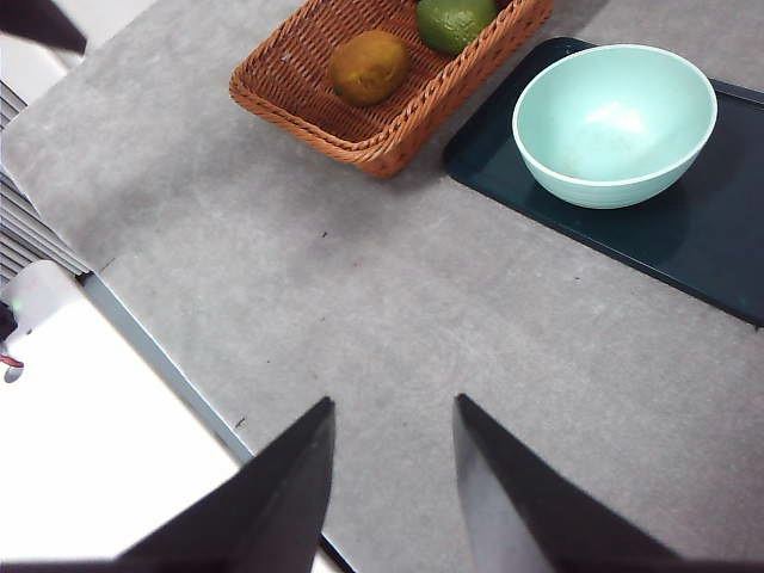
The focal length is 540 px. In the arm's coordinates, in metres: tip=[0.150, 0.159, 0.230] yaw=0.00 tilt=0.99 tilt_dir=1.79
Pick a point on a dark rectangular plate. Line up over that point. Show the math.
Dark rectangular plate: at (696, 238)
Spot straight below the gripper: (515, 547)
Offset right in the picture ≈ 0.135 m
Offset up in the picture ≈ 0.173 m
Picture right, in the arm's axes = (cos(yaw), sin(yaw)) = (cos(0.00), sin(0.00)) = (1.000, 0.000)
Picture up, in the arm's axes = (-sin(yaw), cos(yaw)) = (0.000, 1.000)
Move = offset right × picture right + offset up × picture up = 0.135 × (1.000, 0.000) + 0.173 × (0.000, 1.000) = (0.135, 0.173) m
Goal = tip + move = (0.150, 0.159) + (0.135, 0.173) = (0.285, 0.332) m
Distance to move = √(0.135² + 0.173²) = 0.219 m
Lined up to begin with (within 0.02 m)? 0.219 ≥ 0.02, so no
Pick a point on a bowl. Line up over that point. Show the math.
Bowl: at (611, 124)
Spot straight below the gripper: (515, 547)
Offset right in the picture ≈ 0.105 m
Offset up in the picture ≈ 0.273 m
Picture right, in the arm's axes = (cos(yaw), sin(yaw)) = (cos(0.00), sin(0.00)) = (1.000, 0.000)
Picture up, in the arm's axes = (-sin(yaw), cos(yaw)) = (0.000, 1.000)
Move = offset right × picture right + offset up × picture up = 0.105 × (1.000, 0.000) + 0.273 × (0.000, 1.000) = (0.105, 0.273) m
Goal = tip + move = (0.150, 0.159) + (0.105, 0.273) = (0.255, 0.432) m
Distance to move = √(0.105² + 0.273²) = 0.292 m
Lined up to begin with (within 0.02 m)? 0.292 ≥ 0.02, so no
